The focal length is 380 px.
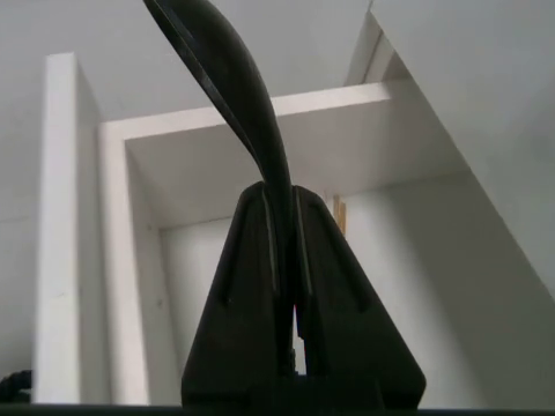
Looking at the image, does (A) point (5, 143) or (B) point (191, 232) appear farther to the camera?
(A) point (5, 143)

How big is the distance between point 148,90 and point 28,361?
66.1cm

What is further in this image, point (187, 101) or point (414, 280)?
point (187, 101)

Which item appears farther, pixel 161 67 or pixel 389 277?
pixel 161 67

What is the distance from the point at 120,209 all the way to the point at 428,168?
1.012 feet

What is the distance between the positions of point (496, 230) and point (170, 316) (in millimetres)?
340

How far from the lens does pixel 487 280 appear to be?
1.236 ft

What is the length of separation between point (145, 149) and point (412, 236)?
273 millimetres

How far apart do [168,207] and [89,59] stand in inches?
34.86

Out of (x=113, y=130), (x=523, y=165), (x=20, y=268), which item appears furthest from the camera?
(x=20, y=268)

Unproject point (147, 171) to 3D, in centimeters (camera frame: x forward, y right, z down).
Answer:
(28.0, -9.9, -2.8)

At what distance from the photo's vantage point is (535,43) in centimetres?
14.5

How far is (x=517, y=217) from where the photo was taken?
165 millimetres

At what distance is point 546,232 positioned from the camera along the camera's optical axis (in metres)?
0.154

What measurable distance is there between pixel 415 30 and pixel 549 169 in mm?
106

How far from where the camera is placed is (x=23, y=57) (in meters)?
0.994

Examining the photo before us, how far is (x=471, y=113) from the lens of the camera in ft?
0.593

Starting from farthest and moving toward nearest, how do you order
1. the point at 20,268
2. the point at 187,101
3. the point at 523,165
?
the point at 187,101, the point at 20,268, the point at 523,165

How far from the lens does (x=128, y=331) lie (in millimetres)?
192

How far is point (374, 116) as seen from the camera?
302mm

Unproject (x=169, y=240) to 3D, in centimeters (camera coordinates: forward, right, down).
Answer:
(34.9, -10.2, 3.1)

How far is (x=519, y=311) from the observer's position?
1.198ft

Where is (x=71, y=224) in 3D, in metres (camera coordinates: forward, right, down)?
(0.179, -0.102, 0.008)
